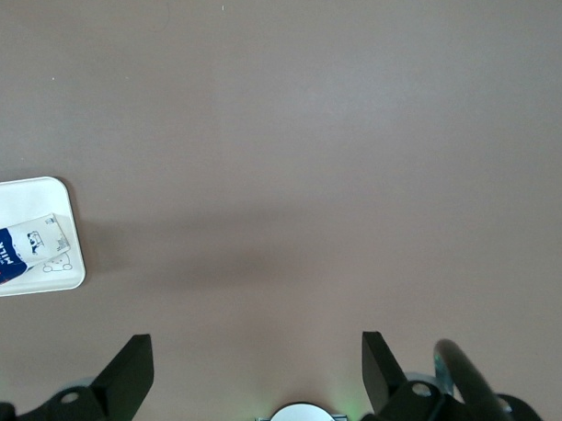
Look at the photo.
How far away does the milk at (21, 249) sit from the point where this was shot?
Its depth is about 57 cm.
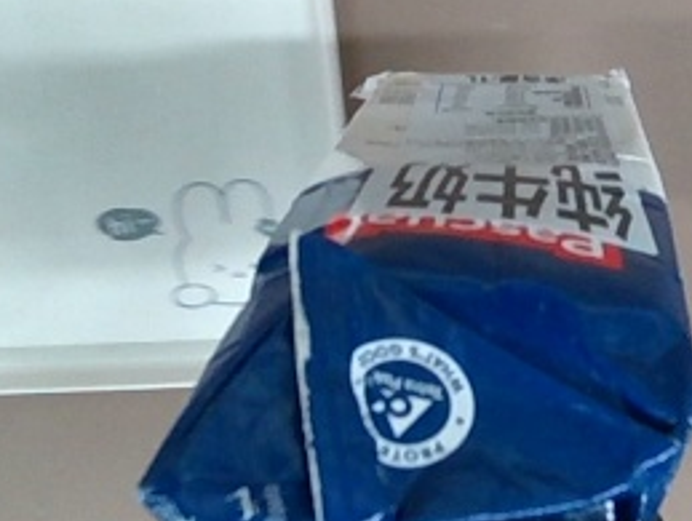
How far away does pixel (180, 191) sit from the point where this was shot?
Its depth is about 47 cm.
